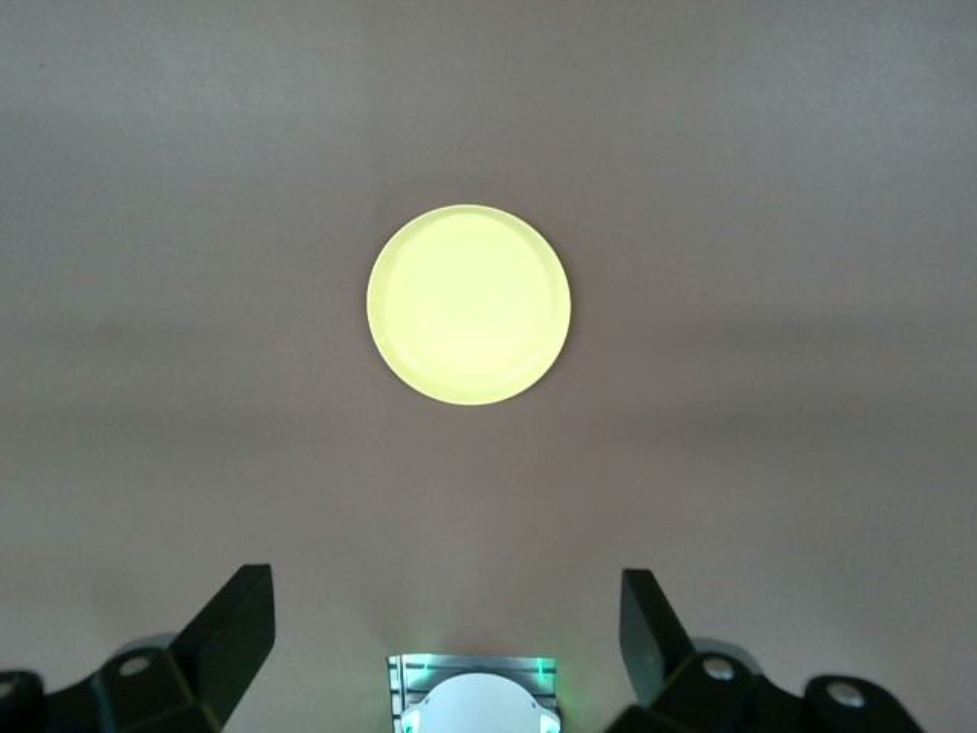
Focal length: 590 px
Query: Tell me whether the jaws would still fall short of the yellow plate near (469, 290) once pushed 8 inches along their axis. (Y/N)
Result: Y
